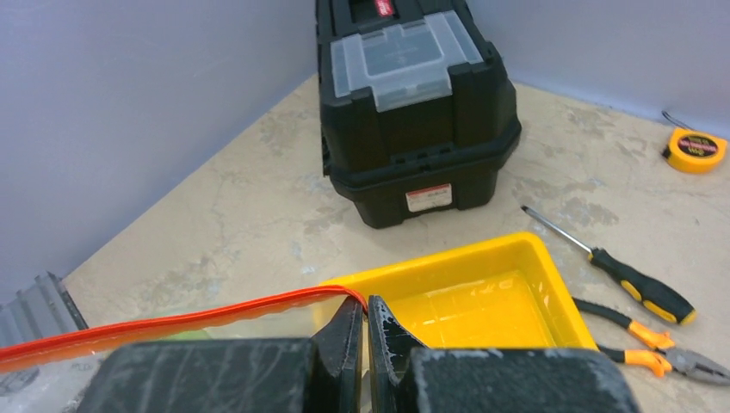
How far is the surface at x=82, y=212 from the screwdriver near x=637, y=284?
roughly 76.0 cm
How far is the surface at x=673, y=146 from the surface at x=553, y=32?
roughly 23.2 cm
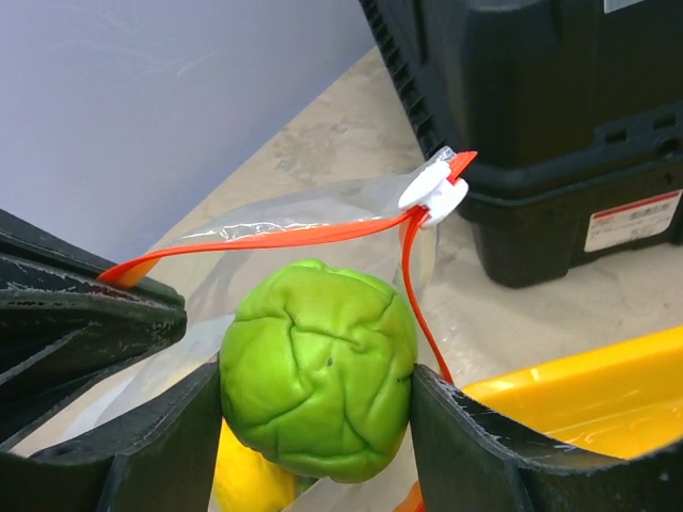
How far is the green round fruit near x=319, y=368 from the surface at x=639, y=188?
roughly 23.3 cm
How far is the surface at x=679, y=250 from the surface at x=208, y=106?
roughly 48.0 cm
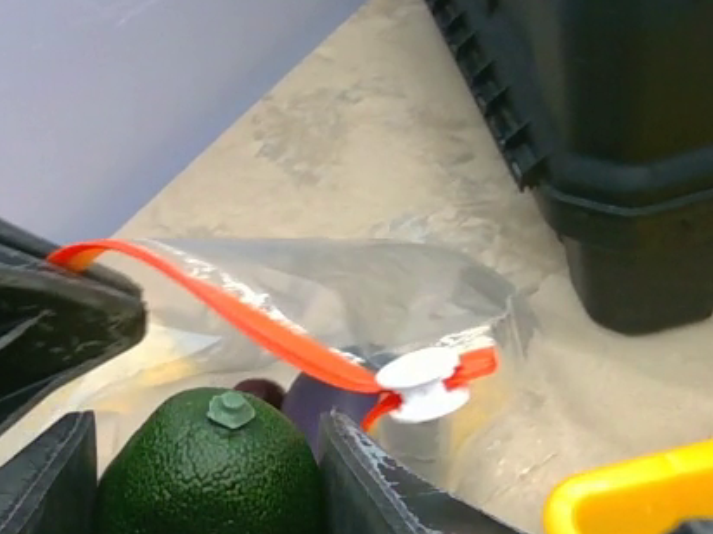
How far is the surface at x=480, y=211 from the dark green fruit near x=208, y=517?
roughly 39.6 cm
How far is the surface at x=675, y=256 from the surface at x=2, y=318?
roughly 29.5 cm
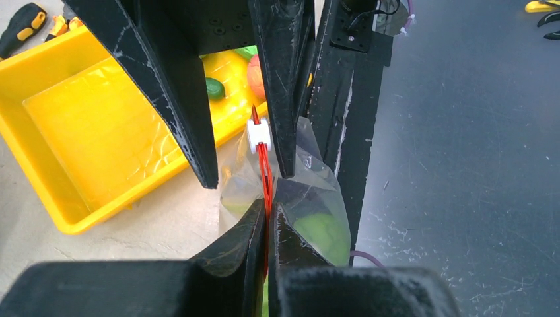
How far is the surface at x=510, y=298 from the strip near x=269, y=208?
roughly 47.8 cm
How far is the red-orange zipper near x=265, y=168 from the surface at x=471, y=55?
roughly 56.6 cm
